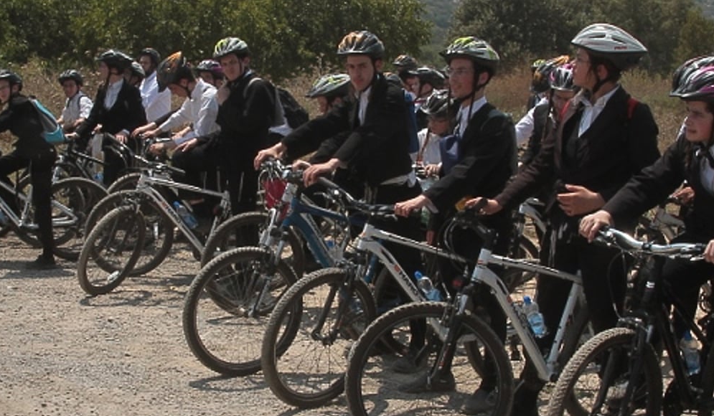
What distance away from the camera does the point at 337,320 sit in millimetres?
6134

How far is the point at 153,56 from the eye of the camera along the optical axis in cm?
1226

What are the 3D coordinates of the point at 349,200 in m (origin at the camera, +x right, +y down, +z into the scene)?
(-0.04, -0.04, 6.35)

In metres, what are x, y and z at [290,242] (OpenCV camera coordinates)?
(-0.43, 0.22, 7.26)

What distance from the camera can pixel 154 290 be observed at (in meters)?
9.06

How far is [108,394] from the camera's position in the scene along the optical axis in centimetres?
633

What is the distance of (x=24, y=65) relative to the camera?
2744cm

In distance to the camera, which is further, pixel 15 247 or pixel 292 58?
pixel 292 58

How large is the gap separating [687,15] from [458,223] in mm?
56667

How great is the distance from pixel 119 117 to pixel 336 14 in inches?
727

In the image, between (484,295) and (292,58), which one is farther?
(292,58)

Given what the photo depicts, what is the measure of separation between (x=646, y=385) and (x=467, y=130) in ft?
5.57

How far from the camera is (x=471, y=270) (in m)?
5.91

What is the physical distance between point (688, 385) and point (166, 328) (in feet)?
13.0

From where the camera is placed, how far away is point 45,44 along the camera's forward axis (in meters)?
36.9

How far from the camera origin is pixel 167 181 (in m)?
8.88

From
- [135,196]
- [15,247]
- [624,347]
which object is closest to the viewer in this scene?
[624,347]

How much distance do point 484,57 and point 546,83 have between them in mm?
3432

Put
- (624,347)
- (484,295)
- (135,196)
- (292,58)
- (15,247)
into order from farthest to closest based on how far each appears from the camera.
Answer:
(292,58) → (15,247) → (135,196) → (484,295) → (624,347)

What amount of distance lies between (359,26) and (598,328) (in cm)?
2420

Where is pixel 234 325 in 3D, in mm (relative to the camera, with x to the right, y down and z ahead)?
(-762, 729, 6988)

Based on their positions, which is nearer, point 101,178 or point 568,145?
point 568,145

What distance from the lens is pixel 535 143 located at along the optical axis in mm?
7689
